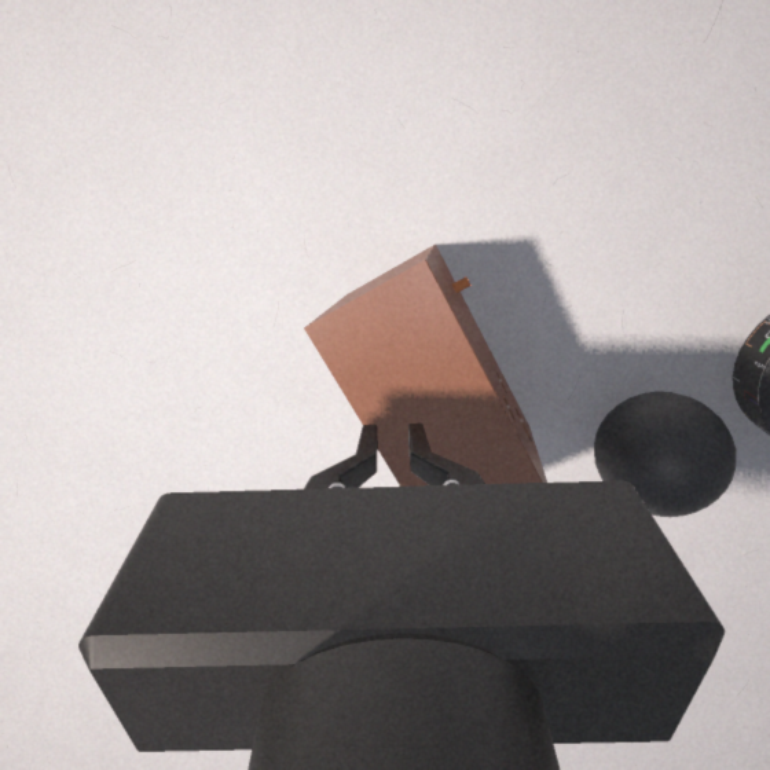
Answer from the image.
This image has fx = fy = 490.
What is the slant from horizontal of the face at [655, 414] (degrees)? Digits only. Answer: 67
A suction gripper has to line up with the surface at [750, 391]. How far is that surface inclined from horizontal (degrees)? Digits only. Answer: 90
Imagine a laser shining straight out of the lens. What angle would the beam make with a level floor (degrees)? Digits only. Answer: 69
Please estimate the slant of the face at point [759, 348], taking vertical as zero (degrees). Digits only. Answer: 0
